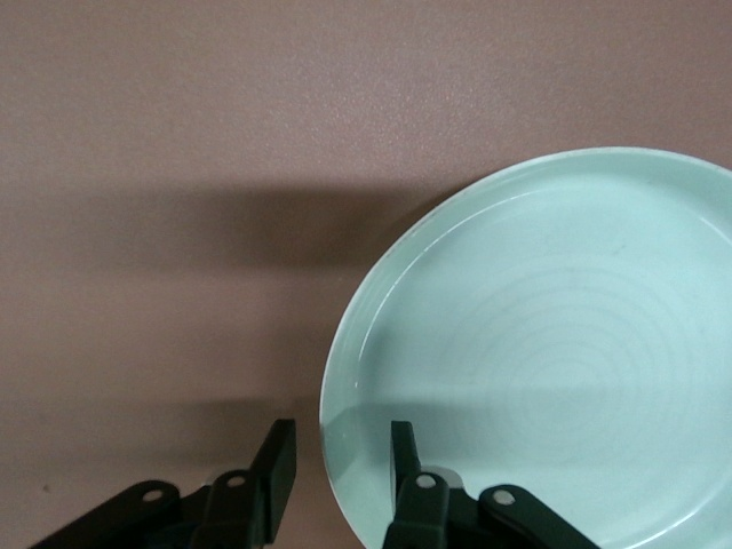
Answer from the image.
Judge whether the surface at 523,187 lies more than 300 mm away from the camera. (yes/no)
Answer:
No
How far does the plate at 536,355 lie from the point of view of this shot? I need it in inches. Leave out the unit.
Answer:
6.7
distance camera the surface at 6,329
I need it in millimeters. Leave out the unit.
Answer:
165
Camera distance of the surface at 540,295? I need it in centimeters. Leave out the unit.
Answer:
16.3
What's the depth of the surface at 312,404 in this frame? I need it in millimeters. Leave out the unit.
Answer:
175
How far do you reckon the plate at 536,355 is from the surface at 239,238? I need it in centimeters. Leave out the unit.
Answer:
11.9
